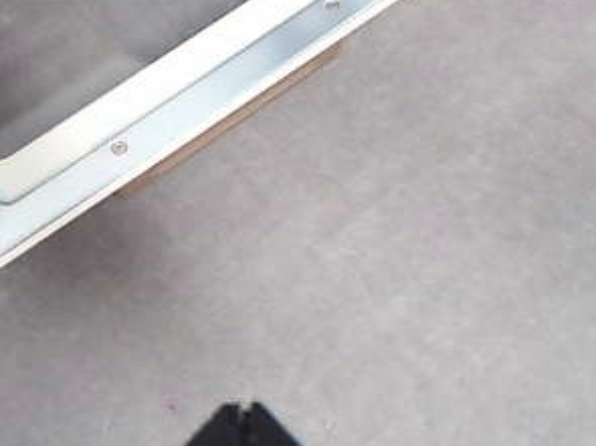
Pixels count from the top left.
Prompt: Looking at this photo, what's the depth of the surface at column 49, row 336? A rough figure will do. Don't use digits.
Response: forty-one centimetres

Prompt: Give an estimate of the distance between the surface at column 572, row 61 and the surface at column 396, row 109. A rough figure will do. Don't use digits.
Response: ten centimetres

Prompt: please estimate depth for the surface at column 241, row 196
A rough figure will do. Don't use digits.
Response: forty-five centimetres

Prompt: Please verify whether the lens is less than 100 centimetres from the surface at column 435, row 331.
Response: yes

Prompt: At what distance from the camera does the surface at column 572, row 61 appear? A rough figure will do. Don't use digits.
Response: forty-eight centimetres

